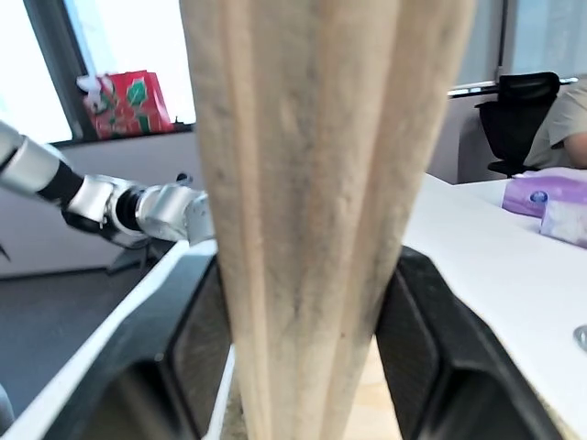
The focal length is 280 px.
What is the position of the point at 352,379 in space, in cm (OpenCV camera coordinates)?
(1.8, 4.6, 8.8)

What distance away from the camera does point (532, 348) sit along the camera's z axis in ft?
0.86

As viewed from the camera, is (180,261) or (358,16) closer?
(358,16)

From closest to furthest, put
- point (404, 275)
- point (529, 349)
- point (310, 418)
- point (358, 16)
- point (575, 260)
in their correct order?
point (358, 16)
point (404, 275)
point (310, 418)
point (529, 349)
point (575, 260)

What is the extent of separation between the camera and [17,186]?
0.32m

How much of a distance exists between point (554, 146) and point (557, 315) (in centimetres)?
99.0

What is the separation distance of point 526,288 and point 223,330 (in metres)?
0.41

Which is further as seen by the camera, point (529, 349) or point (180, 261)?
point (529, 349)

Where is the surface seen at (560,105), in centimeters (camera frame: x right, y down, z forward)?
(90.8, -44.2, 94.1)

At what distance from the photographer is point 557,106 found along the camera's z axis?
0.95 metres

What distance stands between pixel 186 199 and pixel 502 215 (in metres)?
0.57

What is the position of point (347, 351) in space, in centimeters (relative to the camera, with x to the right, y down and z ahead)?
(1.4, 3.4, 8.0)

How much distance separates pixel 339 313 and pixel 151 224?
1.123 feet

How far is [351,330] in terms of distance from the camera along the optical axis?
76mm

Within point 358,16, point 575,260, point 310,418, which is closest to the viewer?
point 358,16

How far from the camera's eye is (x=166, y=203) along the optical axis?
343 mm

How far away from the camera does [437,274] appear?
66 millimetres

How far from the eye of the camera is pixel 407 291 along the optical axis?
0.203ft

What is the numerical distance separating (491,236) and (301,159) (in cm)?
52.8

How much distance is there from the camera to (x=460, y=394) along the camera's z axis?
0.175ft

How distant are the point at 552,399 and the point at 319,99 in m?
0.30

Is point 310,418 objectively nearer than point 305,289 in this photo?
No

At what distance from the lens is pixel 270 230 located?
62mm
